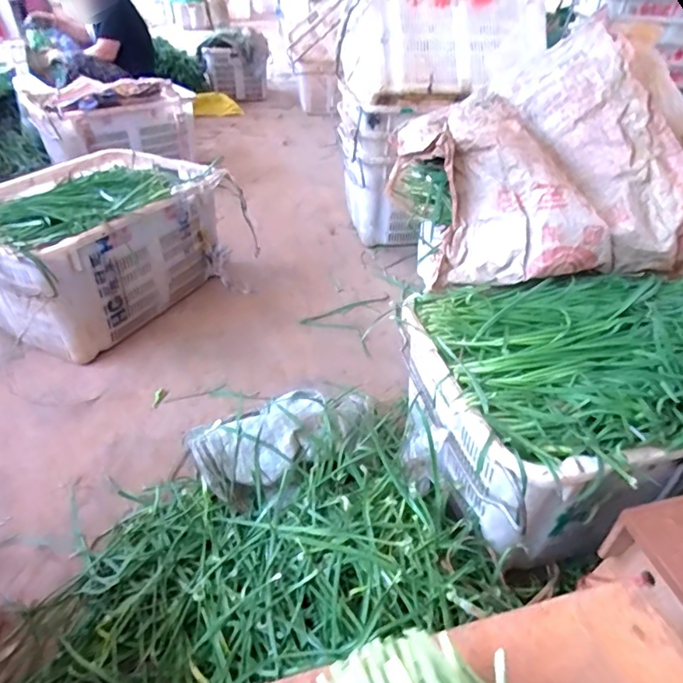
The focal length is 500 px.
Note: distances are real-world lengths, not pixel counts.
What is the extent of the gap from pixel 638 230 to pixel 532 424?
47.5 cm

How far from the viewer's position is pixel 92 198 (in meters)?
1.306

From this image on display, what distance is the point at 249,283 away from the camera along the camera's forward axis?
60.56 inches

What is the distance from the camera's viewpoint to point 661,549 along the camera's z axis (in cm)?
61.9

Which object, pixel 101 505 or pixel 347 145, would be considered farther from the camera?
pixel 347 145

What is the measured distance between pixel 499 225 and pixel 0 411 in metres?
1.164

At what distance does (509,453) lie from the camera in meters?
0.667

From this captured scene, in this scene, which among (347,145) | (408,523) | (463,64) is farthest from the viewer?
(347,145)

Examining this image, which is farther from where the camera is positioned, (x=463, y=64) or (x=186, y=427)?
(x=463, y=64)

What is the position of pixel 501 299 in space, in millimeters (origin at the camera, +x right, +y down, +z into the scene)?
(290, -76, 894)

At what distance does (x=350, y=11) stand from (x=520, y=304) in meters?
1.027

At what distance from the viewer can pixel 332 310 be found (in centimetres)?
146.4

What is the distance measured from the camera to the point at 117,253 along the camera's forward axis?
48.86 inches

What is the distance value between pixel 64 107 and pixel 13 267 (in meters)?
1.021

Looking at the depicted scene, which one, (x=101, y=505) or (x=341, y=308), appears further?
(x=341, y=308)

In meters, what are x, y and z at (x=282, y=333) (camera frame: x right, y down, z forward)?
(-0.161, -0.023, 1.384)

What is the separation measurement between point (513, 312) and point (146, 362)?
2.982 feet

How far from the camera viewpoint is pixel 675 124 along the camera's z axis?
3.048 feet

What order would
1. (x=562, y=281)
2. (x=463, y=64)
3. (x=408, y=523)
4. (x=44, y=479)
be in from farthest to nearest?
(x=463, y=64) → (x=44, y=479) → (x=562, y=281) → (x=408, y=523)

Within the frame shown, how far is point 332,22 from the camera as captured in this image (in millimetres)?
2432

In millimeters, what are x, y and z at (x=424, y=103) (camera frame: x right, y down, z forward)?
(238, -682, 1421)

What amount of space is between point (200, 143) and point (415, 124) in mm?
1514

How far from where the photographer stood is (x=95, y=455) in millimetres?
1067
